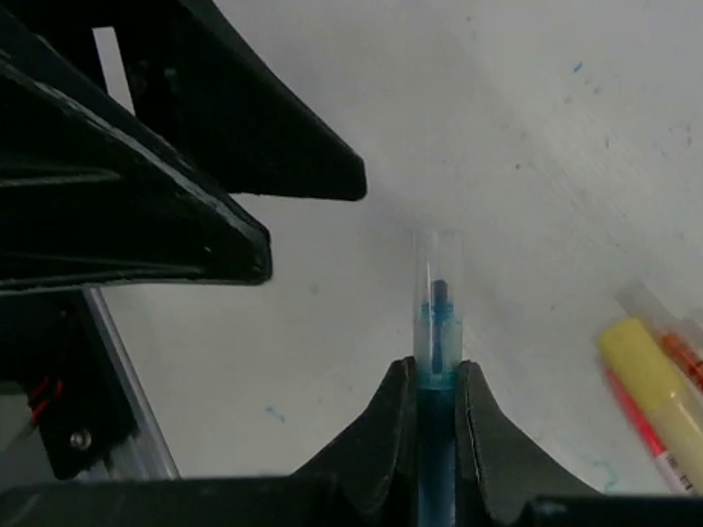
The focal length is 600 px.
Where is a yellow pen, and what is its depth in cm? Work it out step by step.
Location: (648, 375)
Opposite edges: (657, 430), (696, 401)
Apparent size = sqrt((696 - 657)^2 + (430 - 401)^2) = 49 px
Real size: about 2.2 cm
Depth = focal length * real size / apparent size = 600 * 2.2 / 49 = 26.9 cm
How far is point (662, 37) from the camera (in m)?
0.318
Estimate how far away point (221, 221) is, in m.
0.124
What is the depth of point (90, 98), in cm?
11.7
